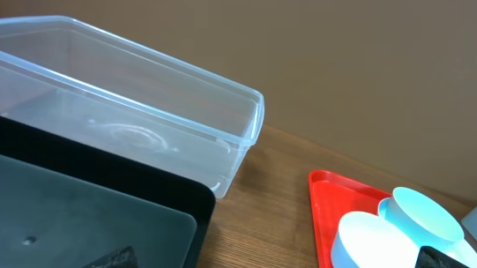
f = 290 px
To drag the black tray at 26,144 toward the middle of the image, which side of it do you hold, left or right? right
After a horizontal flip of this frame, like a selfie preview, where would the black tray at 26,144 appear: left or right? right
